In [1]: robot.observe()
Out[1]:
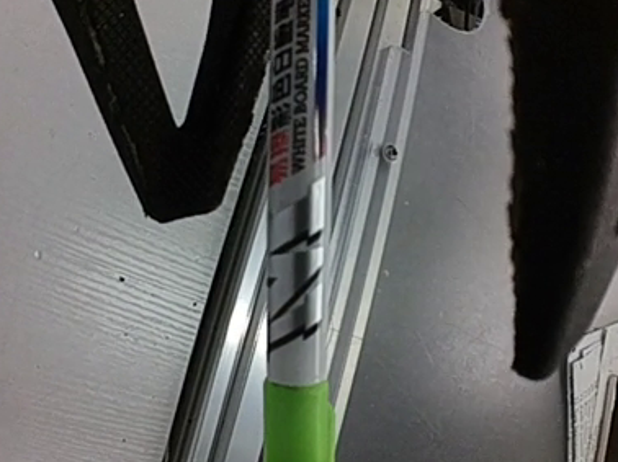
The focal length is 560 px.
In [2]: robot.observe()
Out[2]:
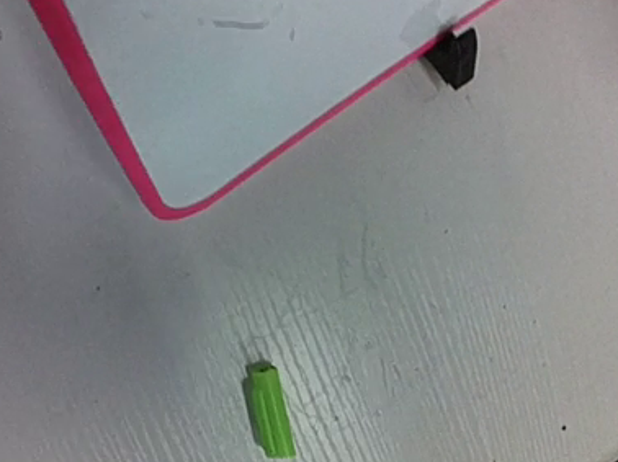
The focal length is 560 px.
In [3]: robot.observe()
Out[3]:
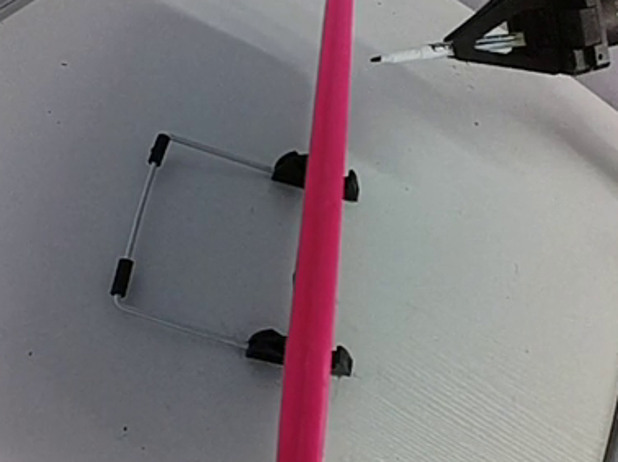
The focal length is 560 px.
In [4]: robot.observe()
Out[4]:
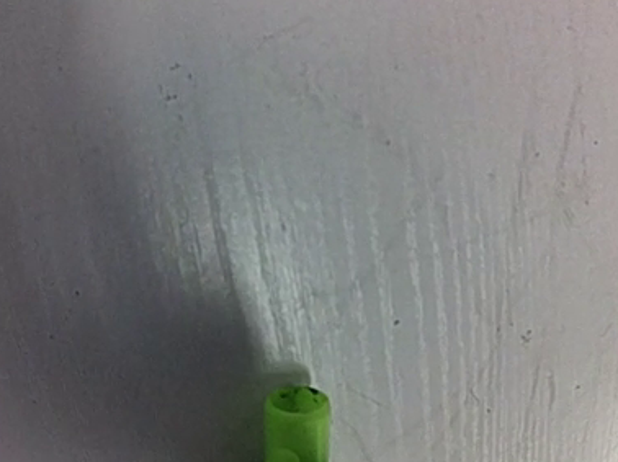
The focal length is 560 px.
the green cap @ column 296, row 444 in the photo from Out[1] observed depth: 8.6 centimetres.
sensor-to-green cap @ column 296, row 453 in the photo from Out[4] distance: 8.5 centimetres.
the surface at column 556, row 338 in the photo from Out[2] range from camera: 28.0 centimetres.
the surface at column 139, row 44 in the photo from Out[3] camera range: 50.6 centimetres.
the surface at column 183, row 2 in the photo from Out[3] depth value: 55.8 centimetres.
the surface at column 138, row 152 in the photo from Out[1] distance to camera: 8.8 centimetres.
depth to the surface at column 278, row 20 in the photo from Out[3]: 58.0 centimetres.
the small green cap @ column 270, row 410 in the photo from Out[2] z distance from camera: 22.8 centimetres.
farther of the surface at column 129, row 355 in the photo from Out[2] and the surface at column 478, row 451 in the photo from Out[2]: The surface at column 478, row 451 in the photo from Out[2].
